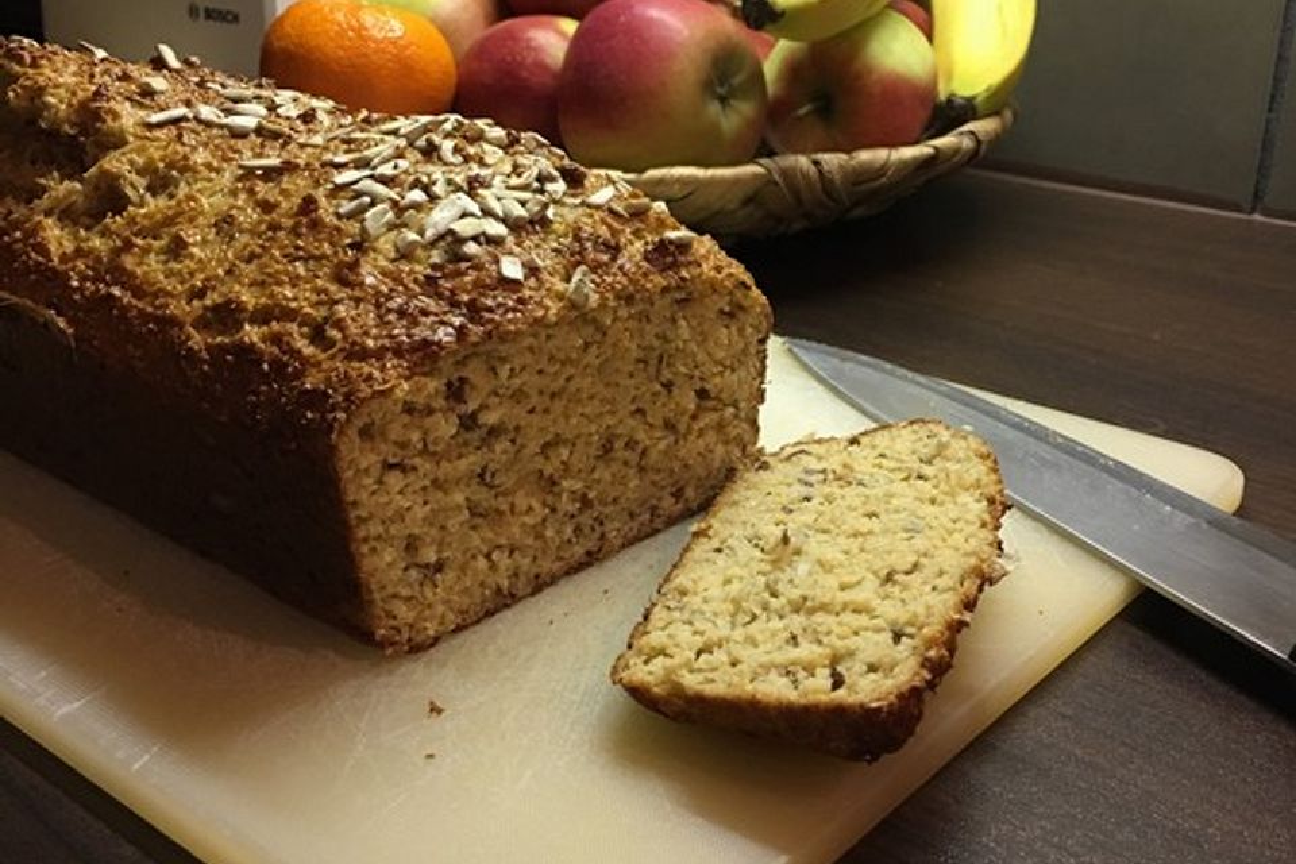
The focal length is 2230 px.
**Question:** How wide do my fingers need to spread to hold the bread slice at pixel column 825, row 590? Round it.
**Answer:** About 9 cm across.

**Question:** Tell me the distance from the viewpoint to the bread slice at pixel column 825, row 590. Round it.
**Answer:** It's about 63 cm away.

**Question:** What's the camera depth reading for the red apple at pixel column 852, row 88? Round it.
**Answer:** 87 cm.

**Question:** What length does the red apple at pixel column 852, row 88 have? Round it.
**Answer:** About 7 cm, I think.

